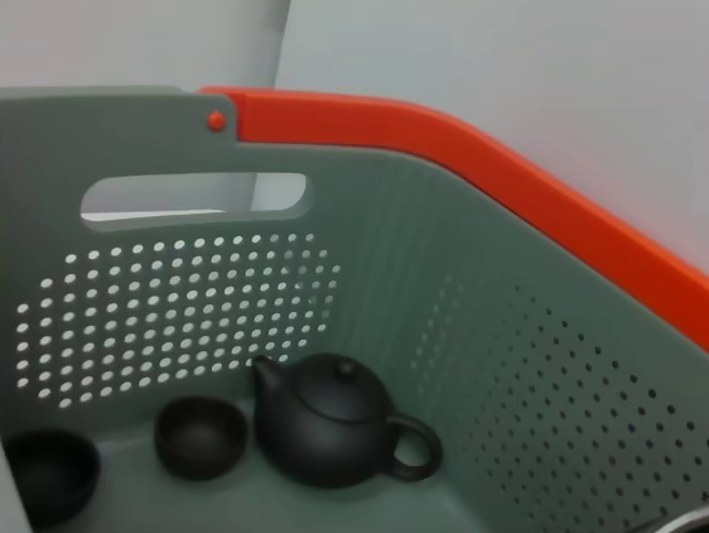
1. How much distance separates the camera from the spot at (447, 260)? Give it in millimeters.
414 mm from the camera.
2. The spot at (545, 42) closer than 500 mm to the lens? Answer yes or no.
Yes
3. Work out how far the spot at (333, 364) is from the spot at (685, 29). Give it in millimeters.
That's roughly 243 mm.
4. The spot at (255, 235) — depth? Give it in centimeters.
It's roughly 39.0 cm from the lens.
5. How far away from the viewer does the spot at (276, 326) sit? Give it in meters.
Estimated at 0.433 m.
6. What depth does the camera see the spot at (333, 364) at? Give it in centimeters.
43.0 cm.
